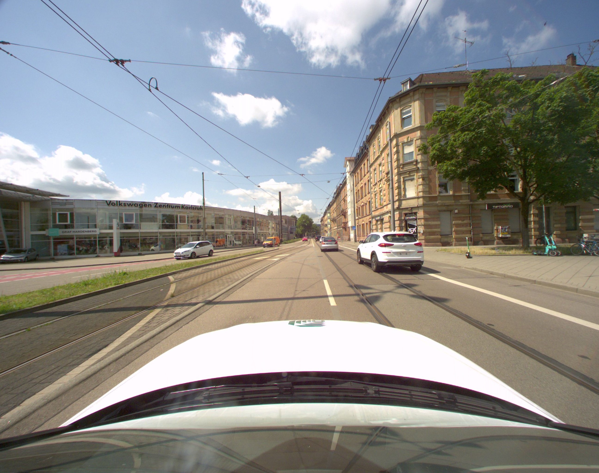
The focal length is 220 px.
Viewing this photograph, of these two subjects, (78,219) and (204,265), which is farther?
(78,219)

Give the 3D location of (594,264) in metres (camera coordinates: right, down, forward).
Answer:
(10.61, 1.06, 8.17)

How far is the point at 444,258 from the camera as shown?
12456mm

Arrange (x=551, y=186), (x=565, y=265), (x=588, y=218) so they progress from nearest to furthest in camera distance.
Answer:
(x=565, y=265)
(x=551, y=186)
(x=588, y=218)

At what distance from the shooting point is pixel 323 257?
15558mm

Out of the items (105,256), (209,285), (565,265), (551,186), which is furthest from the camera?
(105,256)

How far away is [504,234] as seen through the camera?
69.6 feet

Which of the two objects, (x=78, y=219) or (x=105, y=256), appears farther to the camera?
(x=78, y=219)

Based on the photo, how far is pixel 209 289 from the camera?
672cm

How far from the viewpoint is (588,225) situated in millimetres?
21266

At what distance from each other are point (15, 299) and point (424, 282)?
11.6m

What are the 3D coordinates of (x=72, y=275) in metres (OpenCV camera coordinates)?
(-12.15, 2.12, 11.78)

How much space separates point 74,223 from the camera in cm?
2789

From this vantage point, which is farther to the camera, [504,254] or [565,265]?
[504,254]

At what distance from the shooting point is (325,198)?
23557 mm

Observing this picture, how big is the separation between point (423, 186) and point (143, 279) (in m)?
22.9

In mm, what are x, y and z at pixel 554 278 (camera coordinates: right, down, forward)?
(7101, 1226, 6358)

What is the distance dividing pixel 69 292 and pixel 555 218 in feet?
112

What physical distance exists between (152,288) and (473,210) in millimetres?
26123

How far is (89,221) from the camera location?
3210 cm

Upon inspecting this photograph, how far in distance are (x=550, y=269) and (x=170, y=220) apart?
44.6 meters

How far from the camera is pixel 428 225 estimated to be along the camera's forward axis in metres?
21.7

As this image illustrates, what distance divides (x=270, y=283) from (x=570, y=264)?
36.6 feet
